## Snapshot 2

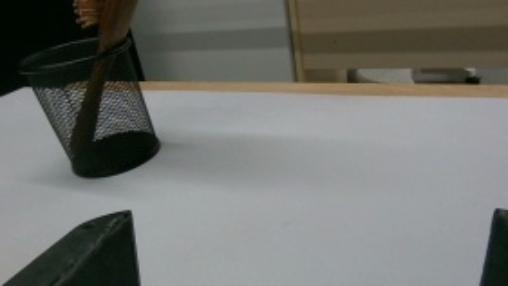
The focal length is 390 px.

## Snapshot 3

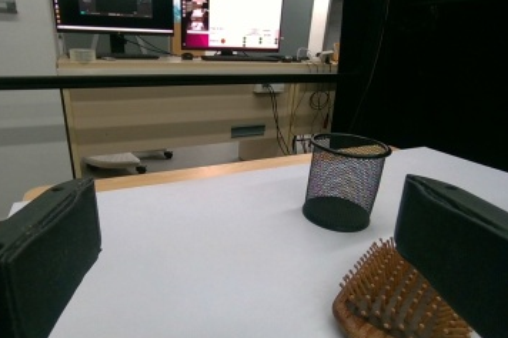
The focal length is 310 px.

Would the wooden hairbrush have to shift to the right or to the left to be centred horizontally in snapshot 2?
right

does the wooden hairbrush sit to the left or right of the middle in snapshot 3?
right

